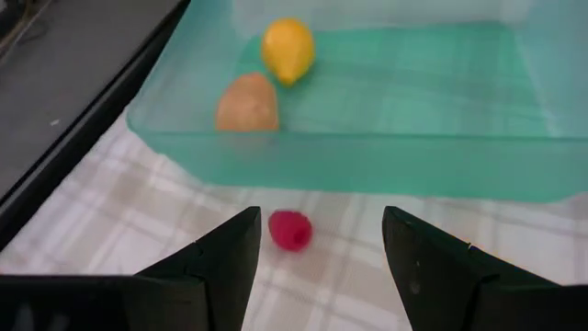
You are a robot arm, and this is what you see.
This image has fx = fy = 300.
In relation to the teal tupperware, is the red berry right or left in the image?

Left

Which vertical direction in the frame gets the teal tupperware over to the red berry?

Down

Is the red berry too wide for the robot's fingers, which open to 5 centimeters?

No

